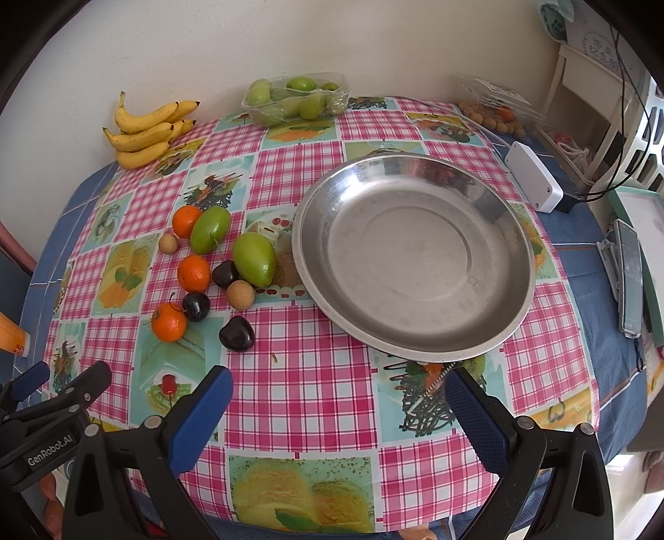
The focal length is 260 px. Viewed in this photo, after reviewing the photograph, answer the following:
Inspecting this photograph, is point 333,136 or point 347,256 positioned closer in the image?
point 347,256

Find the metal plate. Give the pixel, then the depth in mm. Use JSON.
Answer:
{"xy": [415, 266], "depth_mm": 231}

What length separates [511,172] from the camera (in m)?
0.293

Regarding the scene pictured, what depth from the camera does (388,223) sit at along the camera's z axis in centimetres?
25.4

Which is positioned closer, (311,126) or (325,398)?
(325,398)

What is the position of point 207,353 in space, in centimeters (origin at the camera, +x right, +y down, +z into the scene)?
(-11.6, 5.5, 20.4)

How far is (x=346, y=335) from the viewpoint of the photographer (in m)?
0.207

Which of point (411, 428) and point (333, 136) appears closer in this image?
point (411, 428)

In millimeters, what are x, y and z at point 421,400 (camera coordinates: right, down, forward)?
(66, 84, 179)

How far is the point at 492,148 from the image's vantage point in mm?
319

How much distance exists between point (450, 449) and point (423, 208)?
9.39 inches

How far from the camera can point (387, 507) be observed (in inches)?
5.48

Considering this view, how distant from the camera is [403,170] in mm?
266

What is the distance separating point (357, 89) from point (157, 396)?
0.591 m

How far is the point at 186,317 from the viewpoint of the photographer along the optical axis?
0.206m

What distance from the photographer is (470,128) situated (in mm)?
350

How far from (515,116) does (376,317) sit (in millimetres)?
546

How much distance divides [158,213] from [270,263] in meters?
0.235
